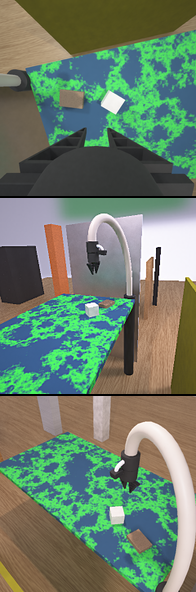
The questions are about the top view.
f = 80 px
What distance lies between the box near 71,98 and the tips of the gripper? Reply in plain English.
Right now, the box near 71,98 is 9.5in from the gripper tips.
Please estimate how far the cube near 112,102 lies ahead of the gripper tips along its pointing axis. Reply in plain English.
The axial distance from the jaws to the cube near 112,102 is 6.8in.
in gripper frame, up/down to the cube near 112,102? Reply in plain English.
In the wrist camera image, the vertical offset of the cube near 112,102 from the gripper's pointing line is 0.2in up.
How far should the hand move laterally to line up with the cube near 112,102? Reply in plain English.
The horizontal offset in the image from the tool tip to the cube near 112,102 is 2.1in to the right.
